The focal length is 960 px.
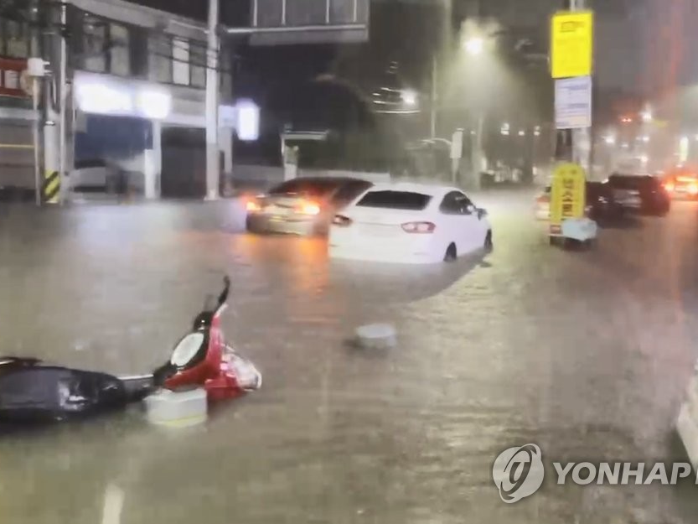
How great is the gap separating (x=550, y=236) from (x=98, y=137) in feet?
68.4

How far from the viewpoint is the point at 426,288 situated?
13474mm

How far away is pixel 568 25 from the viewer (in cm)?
1837

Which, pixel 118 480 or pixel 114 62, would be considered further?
pixel 114 62

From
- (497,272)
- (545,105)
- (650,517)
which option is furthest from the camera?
(545,105)

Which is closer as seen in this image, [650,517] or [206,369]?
[650,517]

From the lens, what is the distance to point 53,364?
836cm

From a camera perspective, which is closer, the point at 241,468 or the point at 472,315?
the point at 241,468

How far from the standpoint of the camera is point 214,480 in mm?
5603

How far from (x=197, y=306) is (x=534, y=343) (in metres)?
4.17

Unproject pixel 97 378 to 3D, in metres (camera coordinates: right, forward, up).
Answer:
(-1.82, 6.99, -0.84)

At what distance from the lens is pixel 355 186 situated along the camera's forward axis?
21051 mm

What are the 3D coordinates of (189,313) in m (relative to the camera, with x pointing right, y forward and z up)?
(-1.83, 11.08, -0.59)

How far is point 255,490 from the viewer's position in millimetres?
5443

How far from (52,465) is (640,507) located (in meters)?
3.48

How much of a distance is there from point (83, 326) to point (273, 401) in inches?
140

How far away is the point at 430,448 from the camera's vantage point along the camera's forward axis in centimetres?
624

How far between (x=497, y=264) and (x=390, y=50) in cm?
3578

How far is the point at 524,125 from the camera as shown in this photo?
70285 mm

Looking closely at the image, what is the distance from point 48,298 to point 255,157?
37037 millimetres

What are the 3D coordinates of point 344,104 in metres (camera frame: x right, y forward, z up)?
(-0.21, 48.99, 8.07)

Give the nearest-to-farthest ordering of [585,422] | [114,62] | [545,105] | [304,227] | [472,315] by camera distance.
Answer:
[585,422] < [472,315] < [304,227] < [114,62] < [545,105]

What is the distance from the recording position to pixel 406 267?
1566cm
